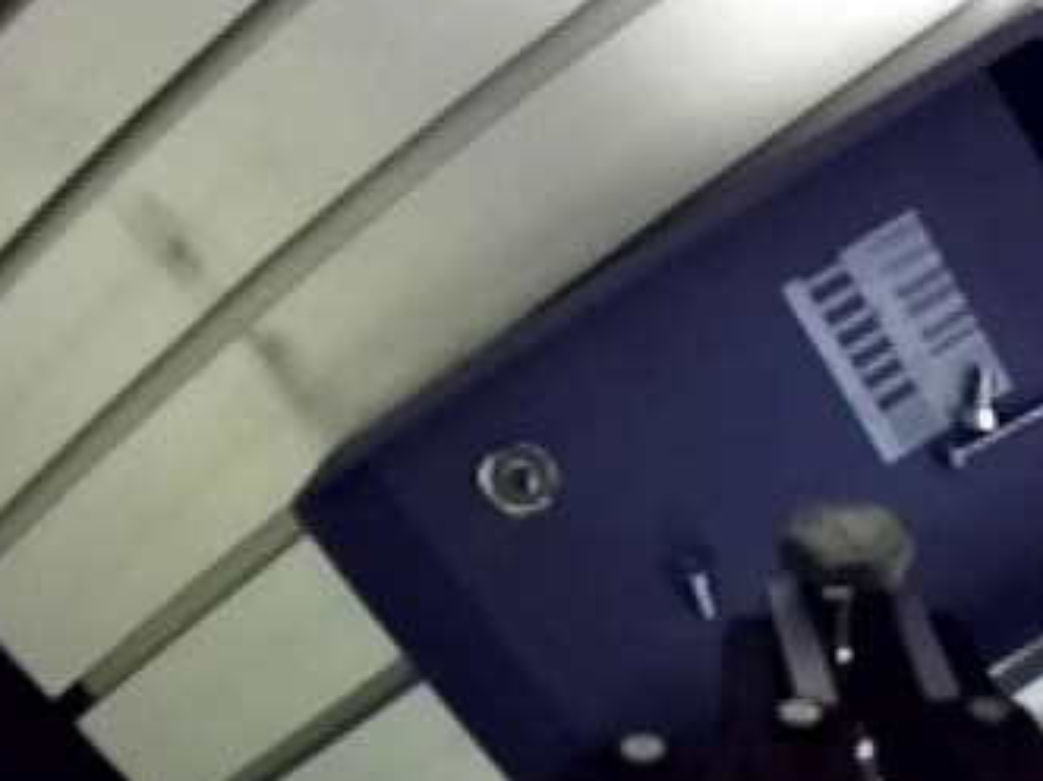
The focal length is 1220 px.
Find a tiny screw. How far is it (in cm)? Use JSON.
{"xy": [688, 571], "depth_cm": 29.3}
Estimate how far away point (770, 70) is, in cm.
25.8
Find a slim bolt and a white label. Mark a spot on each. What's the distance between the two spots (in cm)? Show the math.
Slim bolt: pixel (984, 407), depth ≈ 27.4 cm
White label: pixel (890, 319), depth ≈ 27.2 cm
Offset in the image plane ≈ 3.0 cm
Depth offset = 27.4 − 27.2 = 0.2 cm
Straight-line distance = √(offset in the image plane² + depth offset²) = √(3.0² + 0.2²) = 3.0 cm
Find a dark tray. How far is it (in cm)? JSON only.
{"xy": [653, 388], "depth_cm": 27.9}
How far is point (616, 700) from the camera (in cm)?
30.9
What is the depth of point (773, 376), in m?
0.28
